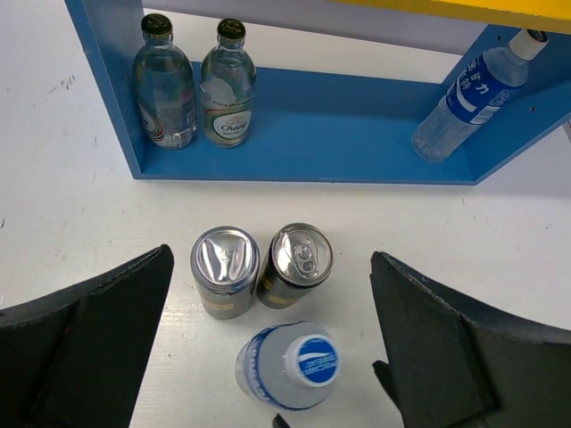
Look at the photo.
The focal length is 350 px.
L/R offset to the Pocari Sweat bottle at 496,75 - 0.24 m to the right
the yellow board at 548,15 lateral offset from jaws - 0.22 m to the right
the yellow board at 548,15 observed depth - 0.28 m
